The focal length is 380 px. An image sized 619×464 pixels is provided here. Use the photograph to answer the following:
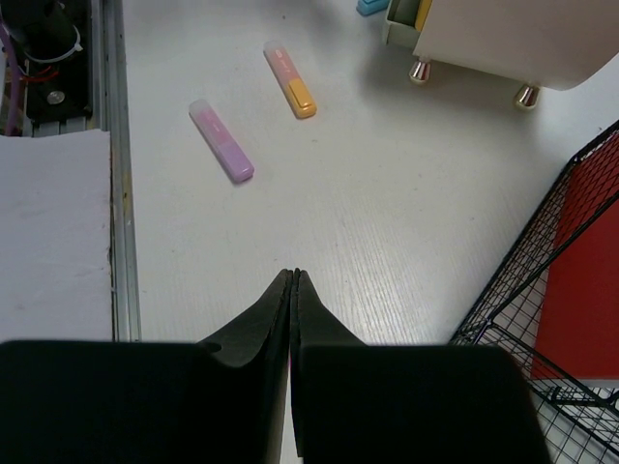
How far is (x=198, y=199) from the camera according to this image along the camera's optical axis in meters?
0.40

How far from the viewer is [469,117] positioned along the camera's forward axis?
0.44 meters

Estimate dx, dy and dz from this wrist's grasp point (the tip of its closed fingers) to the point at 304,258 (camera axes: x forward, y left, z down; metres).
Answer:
(0.225, -0.001, 0.004)

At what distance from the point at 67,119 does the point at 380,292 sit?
40.4cm

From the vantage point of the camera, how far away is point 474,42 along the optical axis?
34.9 centimetres

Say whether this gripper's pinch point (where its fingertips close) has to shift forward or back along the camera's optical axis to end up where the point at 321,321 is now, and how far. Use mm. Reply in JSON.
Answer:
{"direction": "back", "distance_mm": 55}

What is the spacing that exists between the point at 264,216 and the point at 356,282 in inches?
4.54

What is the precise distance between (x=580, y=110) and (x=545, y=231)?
175 mm

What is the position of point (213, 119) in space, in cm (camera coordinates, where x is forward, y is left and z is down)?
(42.1, 10.8, -13.2)

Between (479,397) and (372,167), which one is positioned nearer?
(479,397)

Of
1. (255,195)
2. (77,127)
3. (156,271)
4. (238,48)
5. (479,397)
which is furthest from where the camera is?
(238,48)

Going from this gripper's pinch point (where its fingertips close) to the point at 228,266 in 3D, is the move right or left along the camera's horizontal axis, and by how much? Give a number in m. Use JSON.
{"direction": "left", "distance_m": 0.073}

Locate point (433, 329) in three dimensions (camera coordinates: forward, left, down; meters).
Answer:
(0.349, -0.115, 0.085)

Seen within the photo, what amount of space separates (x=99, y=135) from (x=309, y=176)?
24.3 centimetres

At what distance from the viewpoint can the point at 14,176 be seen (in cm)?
40.5

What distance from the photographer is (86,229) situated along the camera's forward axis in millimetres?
382

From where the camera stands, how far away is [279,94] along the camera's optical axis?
17.65 inches

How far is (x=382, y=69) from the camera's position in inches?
18.23

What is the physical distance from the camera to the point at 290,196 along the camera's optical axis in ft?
1.31

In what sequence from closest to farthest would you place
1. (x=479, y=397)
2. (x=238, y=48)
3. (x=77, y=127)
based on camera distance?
(x=479, y=397) < (x=77, y=127) < (x=238, y=48)

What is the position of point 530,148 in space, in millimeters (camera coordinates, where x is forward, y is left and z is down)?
(423, -249, -101)

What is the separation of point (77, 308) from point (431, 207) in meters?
0.36

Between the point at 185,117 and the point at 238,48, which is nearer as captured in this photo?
the point at 185,117

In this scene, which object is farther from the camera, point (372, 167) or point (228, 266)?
point (372, 167)

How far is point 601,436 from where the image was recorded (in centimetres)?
31.5

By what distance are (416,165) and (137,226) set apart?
0.989 feet

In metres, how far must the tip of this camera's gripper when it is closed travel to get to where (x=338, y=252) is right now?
0.23
